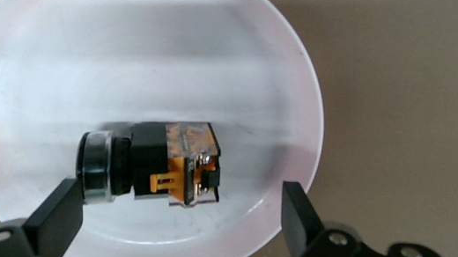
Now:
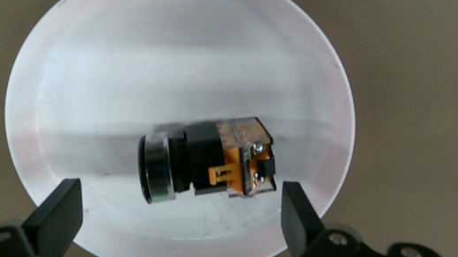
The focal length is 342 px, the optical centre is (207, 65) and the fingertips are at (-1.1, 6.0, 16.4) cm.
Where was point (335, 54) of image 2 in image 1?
[307, 57]
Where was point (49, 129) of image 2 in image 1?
[6, 130]
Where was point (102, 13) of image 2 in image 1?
[57, 5]
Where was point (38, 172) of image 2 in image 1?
out of view
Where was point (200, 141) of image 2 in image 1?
[145, 145]
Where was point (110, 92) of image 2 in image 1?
[70, 89]
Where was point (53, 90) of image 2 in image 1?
[8, 87]
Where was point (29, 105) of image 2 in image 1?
out of view
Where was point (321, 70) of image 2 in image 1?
[289, 71]
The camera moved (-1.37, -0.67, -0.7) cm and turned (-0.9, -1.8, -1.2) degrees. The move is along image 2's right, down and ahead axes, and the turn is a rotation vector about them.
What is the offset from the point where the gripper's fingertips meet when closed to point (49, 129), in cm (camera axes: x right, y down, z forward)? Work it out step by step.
Same point in image 1: (6, 130)
Lens distortion: small
Corrected for the turn = (6, 130) rotated by (0.9, 1.8, 1.2) degrees = (19, 119)
Shift in x = 19 − 49 = -30 px
Pixels from centre = 19 − 207 = -188 px
Depth = (focal length × move right − pixels from centre × move ahead) / shift = (342 × (-1.37) − (-188) × (-0.7)) / (-30) = (-468.54 − 131.6) / (-30) = -600.14 / (-30) = 20.0 cm
Right of the camera = (x − centre x) × depth / focal length = (49 − 207) × 20.0 / 342 = -9.2 cm
Down from the camera = (y − centre y) × depth / focal length = (129 − 65) × 20.0 / 342 = 3.7 cm
From the fingertips = (right, down, depth) − fingertips = (-9.2, 3.7, 20.0) − (-1.1, 6.0, 16.4) = (-8.1, -2.3, 3.6) cm
Would the fingertips close on that exact spot? no
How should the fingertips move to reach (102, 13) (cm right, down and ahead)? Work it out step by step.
Same point in image 1: (57, 5)
Lens distortion: small
Corrected for the turn = (57, 5) rotated by (0.9, 1.8, 1.2) degrees = (71, -3)
Shift in x = 71 − 102 = -31 px
Pixels from centre = 71 − 207 = -136 px
Depth = (focal length × move right − pixels from centre × move ahead) / shift = (342 × (-1.37) − (-136) × (-0.7)) / (-31) = (-468.54 − 95.2) / (-31) = -563.74 / (-31) = 18.2 cm
Right of the camera = (x − centre x) × depth / focal length = (102 − 207) × 18.2 / 342 = -5.6 cm
Down from the camera = (y − centre y) × depth / focal length = (13 − 65) × 18.2 / 342 = -2.8 cm
From the fingertips = (right, down, depth) − fingertips = (-5.6, -2.8, 18.2) − (-1.1, 6.0, 16.4) = (-4.5, -8.8, 1.8) cm
Would the fingertips close on that exact spot? no
